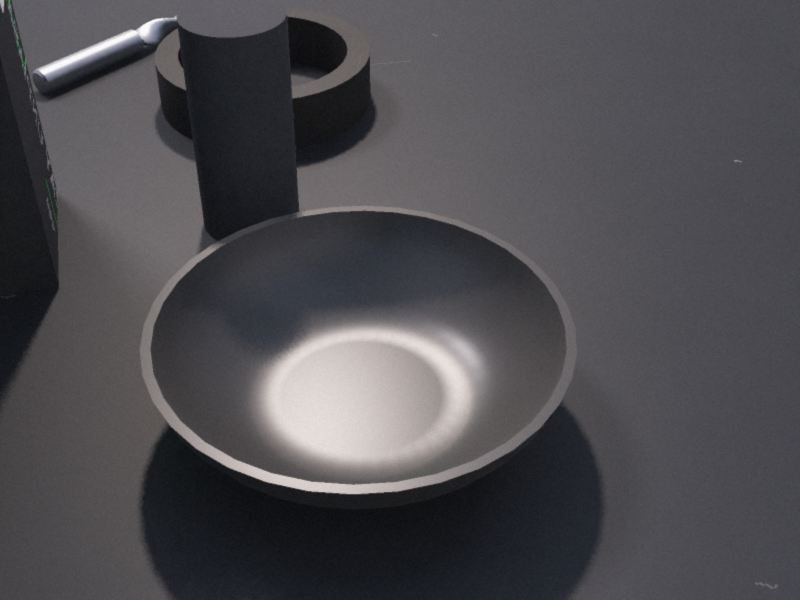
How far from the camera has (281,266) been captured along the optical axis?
344 mm

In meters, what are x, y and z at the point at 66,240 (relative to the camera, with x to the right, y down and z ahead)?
(-0.126, -0.023, 0.386)

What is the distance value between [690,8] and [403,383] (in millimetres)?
342

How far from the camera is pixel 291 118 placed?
0.366m

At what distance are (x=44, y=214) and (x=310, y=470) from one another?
0.140 meters

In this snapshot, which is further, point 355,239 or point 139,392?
point 355,239

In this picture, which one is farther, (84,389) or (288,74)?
(288,74)

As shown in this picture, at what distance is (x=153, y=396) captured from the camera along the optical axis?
0.905ft

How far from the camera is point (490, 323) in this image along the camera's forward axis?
13.04 inches

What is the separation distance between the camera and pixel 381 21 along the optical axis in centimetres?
54.2

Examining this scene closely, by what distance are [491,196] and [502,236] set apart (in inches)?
1.10

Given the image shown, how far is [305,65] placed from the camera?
1.644ft

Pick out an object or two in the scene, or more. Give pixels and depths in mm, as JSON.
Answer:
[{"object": "bowl", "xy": [358, 355], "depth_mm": 331}]

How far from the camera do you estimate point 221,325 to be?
326 millimetres

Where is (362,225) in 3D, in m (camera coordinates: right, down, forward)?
(-0.013, -0.025, 0.348)

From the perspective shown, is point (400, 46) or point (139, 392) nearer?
point (139, 392)

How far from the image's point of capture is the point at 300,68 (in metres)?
0.499

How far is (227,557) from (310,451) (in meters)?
0.040
